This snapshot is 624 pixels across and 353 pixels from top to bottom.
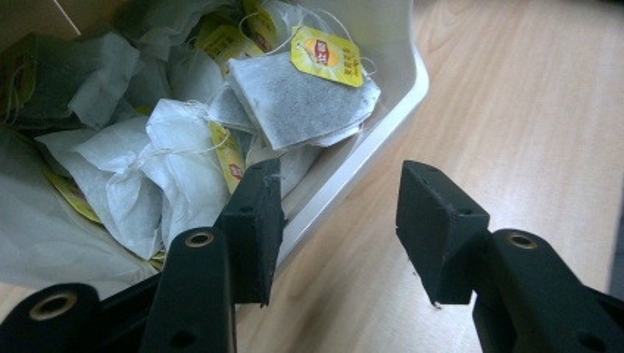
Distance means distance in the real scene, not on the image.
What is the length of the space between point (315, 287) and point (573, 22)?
0.856 ft

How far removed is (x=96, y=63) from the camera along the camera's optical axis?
15.5cm

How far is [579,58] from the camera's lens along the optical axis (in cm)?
21.4

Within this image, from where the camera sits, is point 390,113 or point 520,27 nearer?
point 390,113

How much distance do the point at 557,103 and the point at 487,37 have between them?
0.068m

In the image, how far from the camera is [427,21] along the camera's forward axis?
9.40 inches

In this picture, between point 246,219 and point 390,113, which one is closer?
point 246,219

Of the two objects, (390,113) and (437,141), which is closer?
(390,113)

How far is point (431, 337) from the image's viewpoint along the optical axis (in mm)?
143

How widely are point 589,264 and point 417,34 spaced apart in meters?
0.176

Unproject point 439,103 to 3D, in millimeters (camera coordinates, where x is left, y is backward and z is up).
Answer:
(-81, -203, 47)

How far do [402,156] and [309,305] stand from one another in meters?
0.097

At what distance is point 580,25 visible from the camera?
0.228 metres

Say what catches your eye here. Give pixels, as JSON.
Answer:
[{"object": "tea bags", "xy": [295, 103]}]

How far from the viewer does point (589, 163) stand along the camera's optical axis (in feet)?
0.586

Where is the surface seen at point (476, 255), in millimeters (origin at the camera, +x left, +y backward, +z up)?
(-39, -75, -18)

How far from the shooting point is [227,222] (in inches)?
2.94

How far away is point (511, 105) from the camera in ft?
0.655
